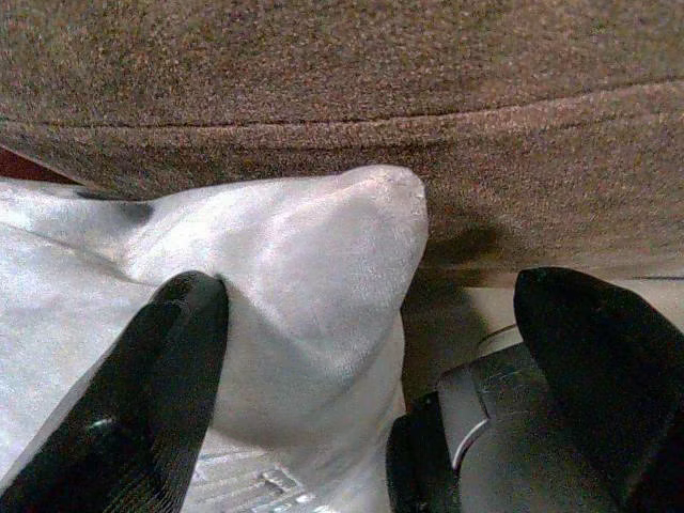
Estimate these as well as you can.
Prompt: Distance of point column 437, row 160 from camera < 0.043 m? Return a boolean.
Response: False

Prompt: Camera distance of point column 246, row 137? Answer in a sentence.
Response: From the look of it, point column 246, row 137 is 0.107 m from the camera.

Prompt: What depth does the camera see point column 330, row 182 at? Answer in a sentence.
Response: The estimated depth of point column 330, row 182 from the camera is 0.098 m.

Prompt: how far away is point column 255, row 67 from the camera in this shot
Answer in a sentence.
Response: Measured from the camera, point column 255, row 67 is 0.088 m away.

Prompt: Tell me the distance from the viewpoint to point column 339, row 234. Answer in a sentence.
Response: The z-distance from the camera to point column 339, row 234 is 0.094 m.

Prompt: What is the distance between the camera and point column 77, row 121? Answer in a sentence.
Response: From the look of it, point column 77, row 121 is 0.112 m from the camera.

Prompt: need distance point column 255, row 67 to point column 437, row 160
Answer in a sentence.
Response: The distance from point column 255, row 67 to point column 437, row 160 is 0.046 m.

